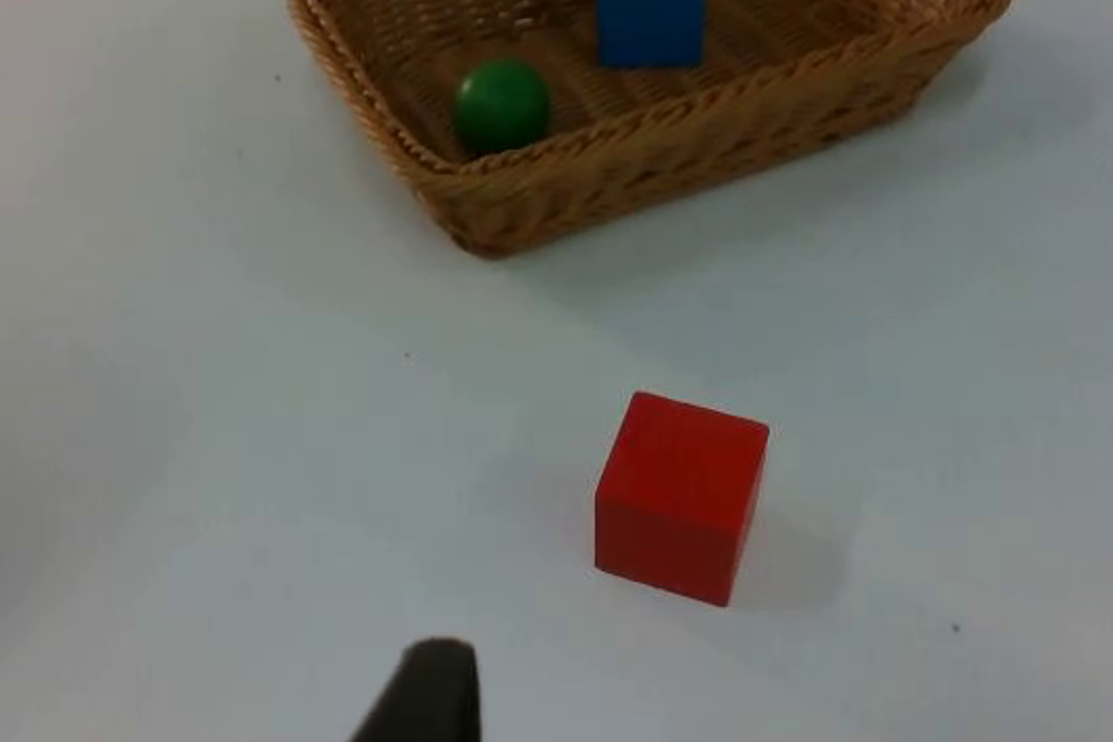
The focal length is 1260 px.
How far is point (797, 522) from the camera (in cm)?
46.4
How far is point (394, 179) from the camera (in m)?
0.599
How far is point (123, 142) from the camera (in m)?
0.622
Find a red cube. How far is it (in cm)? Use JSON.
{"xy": [681, 497], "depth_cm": 41.3}
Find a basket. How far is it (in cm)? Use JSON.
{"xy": [743, 131], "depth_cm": 55.6}
